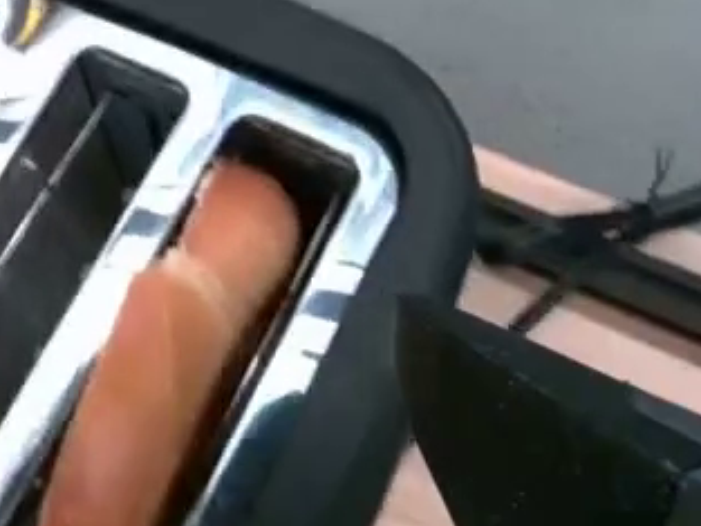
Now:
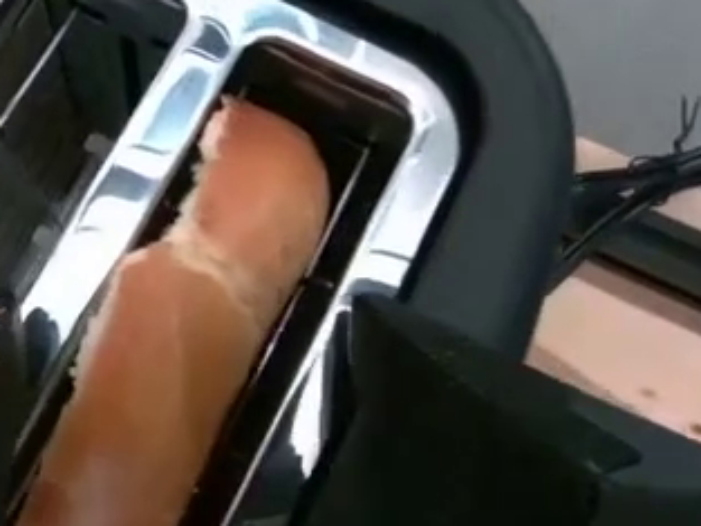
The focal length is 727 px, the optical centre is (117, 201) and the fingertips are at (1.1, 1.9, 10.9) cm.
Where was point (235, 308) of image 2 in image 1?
[212, 312]
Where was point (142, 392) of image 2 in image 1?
[140, 371]
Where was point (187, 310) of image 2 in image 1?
[175, 313]
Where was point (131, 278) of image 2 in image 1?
[135, 291]
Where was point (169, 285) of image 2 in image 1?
[162, 295]
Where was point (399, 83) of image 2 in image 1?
[349, 147]
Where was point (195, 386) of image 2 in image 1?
[182, 367]
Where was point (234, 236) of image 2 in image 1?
[213, 260]
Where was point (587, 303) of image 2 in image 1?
[589, 336]
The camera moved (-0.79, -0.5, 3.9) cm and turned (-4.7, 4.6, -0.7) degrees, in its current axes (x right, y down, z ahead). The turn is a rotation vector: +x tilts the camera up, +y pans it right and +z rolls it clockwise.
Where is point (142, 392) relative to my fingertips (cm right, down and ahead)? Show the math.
Match in image 1: (140, 371)
Lens distortion: small
Corrected for the turn = (140, 371) rotated by (4.7, -4.6, 0.7) degrees = (80, 309)
Parallax in y = 309 - 392 = -83 px
Pixels from centre = 309 - 201 = 108 px
Depth = (focal length × move down - pixels from centre × move ahead) / parallax = (727 × (-0.5) - 108 × 3.9) / (-83) = (-363.5 - 421.2) / (-83) = -784.7 / (-83) = 9.5 cm
Right of the camera = (x - centre x) × depth / focal length = (142 - 117) × 9.5 / 727 = 0.3 cm
Down from the camera = (y - centre y) × depth / focal length = (392 - 201) × 9.5 / 727 = 2.5 cm
Offset = (right, down, depth) - fingertips = (0.3, 2.5, 9.5) - (1.1, 1.9, 10.9) = (-0.8, 0.6, -1.4) cm
Between the fingers? yes
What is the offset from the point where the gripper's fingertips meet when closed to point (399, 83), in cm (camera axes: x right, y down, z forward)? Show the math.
Match in image 1: (349, 147)
Lens distortion: small
Corrected for the turn = (349, 147) rotated by (4.7, -4.6, 0.7) degrees = (289, 91)
Parallax in x = 289 - 399 = -110 px
Pixels from centre = 289 - 117 = 172 px
Depth = (focal length × move right - pixels from centre × move ahead) / parallax = (727 × (-0.79) - 172 × 3.9) / (-110) = (-574.33 - 670.8) / (-110) = -1245.13 / (-110) = 11.3 cm
Right of the camera = (x - centre x) × depth / focal length = (399 - 117) × 11.3 / 727 = 4.4 cm
Down from the camera = (y - centre y) × depth / focal length = (83 - 201) × 11.3 / 727 = -1.8 cm
Offset = (right, down, depth) - fingertips = (4.4, -1.8, 11.3) - (1.1, 1.9, 10.9) = (3.3, -3.7, 0.4) cm
Between the fingers? no
